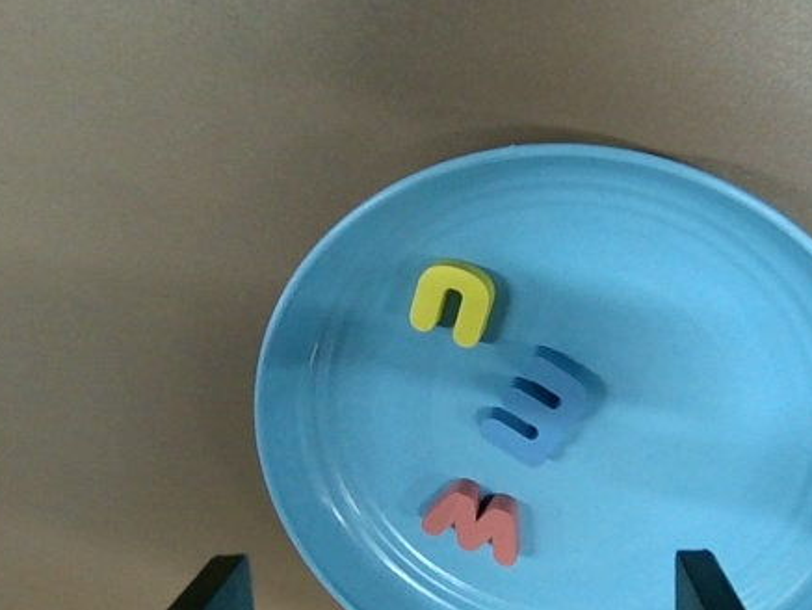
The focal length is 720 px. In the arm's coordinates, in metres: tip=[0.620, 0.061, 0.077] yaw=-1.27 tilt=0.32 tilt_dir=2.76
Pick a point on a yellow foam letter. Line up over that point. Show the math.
Yellow foam letter: pixel (456, 279)
Where the gripper would land: (521, 414)
Offset right in the picture ≈ -0.020 m
Offset up in the picture ≈ 0.043 m
Picture right, in the arm's axes = (cos(yaw), sin(yaw)) = (cos(-1.27), sin(-1.27)) = (0.296, -0.955)
Picture up, in the arm's axes = (-sin(yaw), cos(yaw)) = (0.955, 0.296)
Move = offset right · picture right + offset up · picture up = -0.020 · (0.296, -0.955) + 0.043 · (0.955, 0.296) = (0.035, 0.032) m
Goal = tip + move = (0.620, 0.061) + (0.035, 0.032) = (0.655, 0.093) m
Length of the move = √(0.035² + 0.032²) = 0.047 m
Lined up already (within 0.02 m)? 0.047 ≥ 0.02, so no
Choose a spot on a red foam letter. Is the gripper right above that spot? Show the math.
Red foam letter: pixel (474, 517)
Where the gripper would land: (521, 414)
Offset right in the picture ≈ -0.016 m
Offset up in the picture ≈ -0.043 m
Picture right, in the arm's axes = (cos(yaw), sin(yaw)) = (cos(-1.27), sin(-1.27)) = (0.296, -0.955)
Picture up, in the arm's axes = (-sin(yaw), cos(yaw)) = (0.955, 0.296)
Move = offset right · picture right + offset up · picture up = -0.016 · (0.296, -0.955) + (-0.043) · (0.955, 0.296) = (-0.046, 0.003) m
Goal = tip + move = (0.620, 0.061) + (-0.046, 0.003) = (0.574, 0.064) m
Length of the move = √((-0.046)² + 0.003²) = 0.046 m
Lined up (within 0.02 m)? 0.046 ≥ 0.02, so no
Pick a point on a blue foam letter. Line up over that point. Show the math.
Blue foam letter: pixel (545, 406)
Where the gripper would land: (521, 414)
Offset right in the picture ≈ 0.007 m
Offset up in the picture ≈ 0.003 m
Picture right, in the arm's axes = (cos(yaw), sin(yaw)) = (cos(-1.27), sin(-1.27)) = (0.296, -0.955)
Picture up, in the arm's axes = (-sin(yaw), cos(yaw)) = (0.955, 0.296)
Move = offset right · picture right + offset up · picture up = 0.007 · (0.296, -0.955) + 0.003 · (0.955, 0.296) = (0.005, -0.006) m
Goal = tip + move = (0.620, 0.061) + (0.005, -0.006) = (0.625, 0.055) m
Length of the move = √(0.005² + (-0.006)²) = 0.008 m
Lined up already (within 0.02 m)? 0.008 < 0.02, so yes
